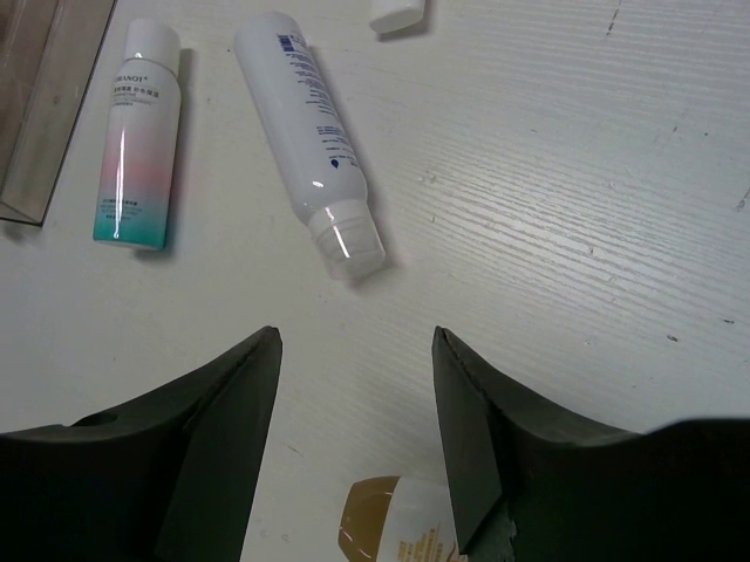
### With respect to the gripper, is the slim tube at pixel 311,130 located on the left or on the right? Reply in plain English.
My answer: left.

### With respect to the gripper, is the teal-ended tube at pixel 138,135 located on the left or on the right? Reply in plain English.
My answer: left.

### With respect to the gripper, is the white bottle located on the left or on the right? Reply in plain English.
My answer: right.

